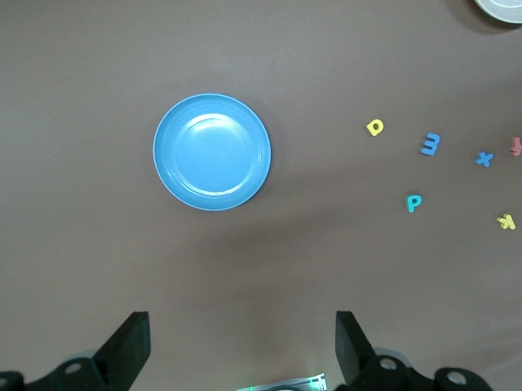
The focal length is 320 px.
how far left right up down to get on the blue plate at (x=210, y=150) -> left 0.082 m, up 0.113 m
would 0.87 m of forward travel leave the gripper short of the blue plate
Write 1 for yes and 0 for no. -> 0
